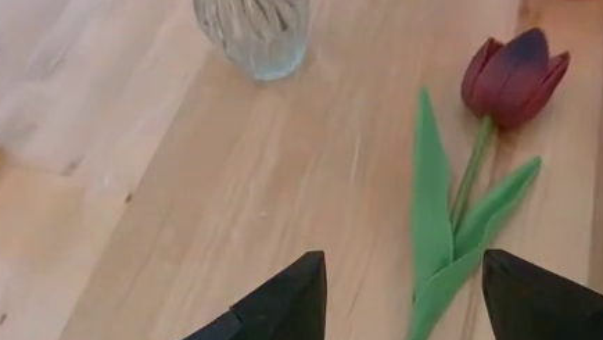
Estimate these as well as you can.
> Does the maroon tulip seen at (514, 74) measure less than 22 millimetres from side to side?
Nope.
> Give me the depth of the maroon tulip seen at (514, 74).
Roughly 8.3 inches from the viewpoint.
